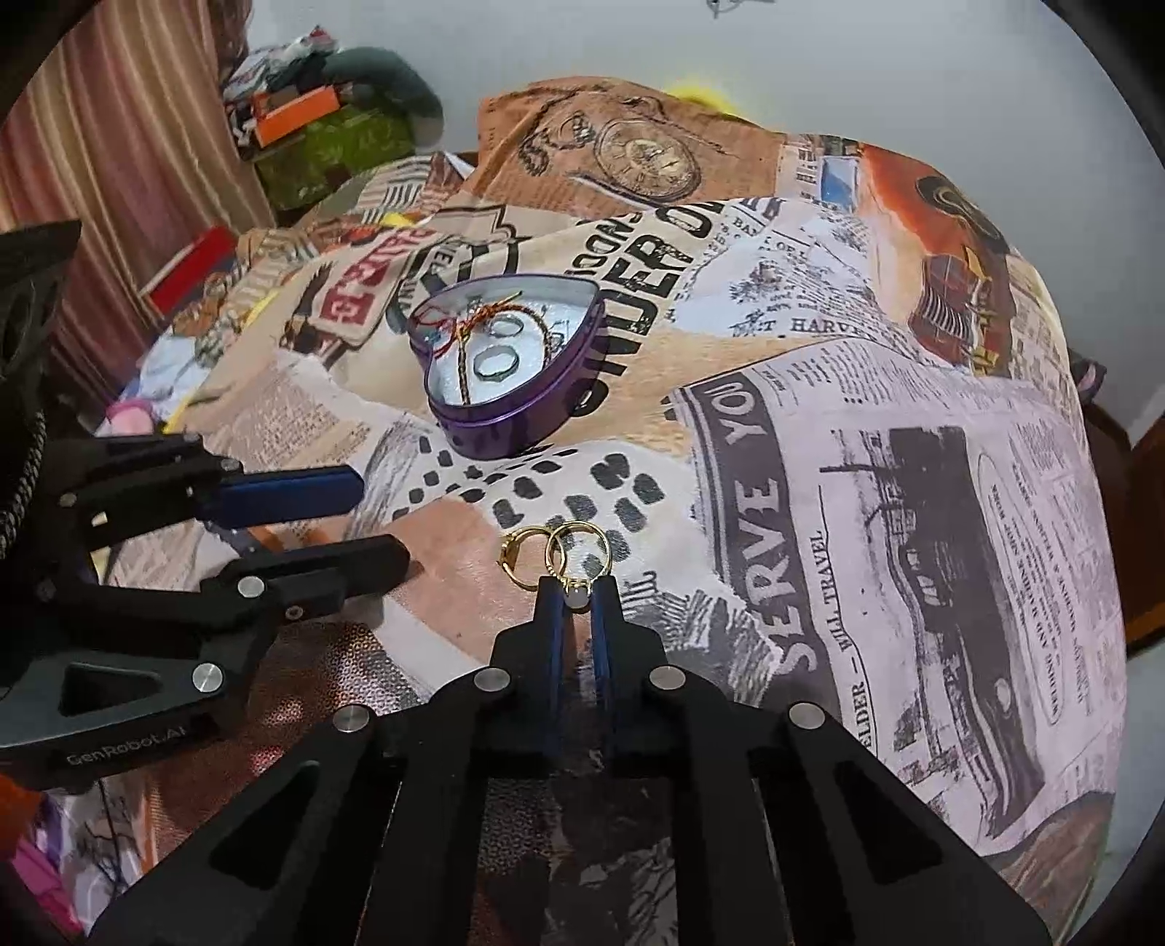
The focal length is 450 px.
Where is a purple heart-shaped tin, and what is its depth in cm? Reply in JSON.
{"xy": [510, 430], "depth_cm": 18.6}
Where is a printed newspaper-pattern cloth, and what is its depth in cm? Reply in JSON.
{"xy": [838, 452], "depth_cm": 14.0}
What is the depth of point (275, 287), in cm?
61.0
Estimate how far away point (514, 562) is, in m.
0.128
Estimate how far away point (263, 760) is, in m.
0.086
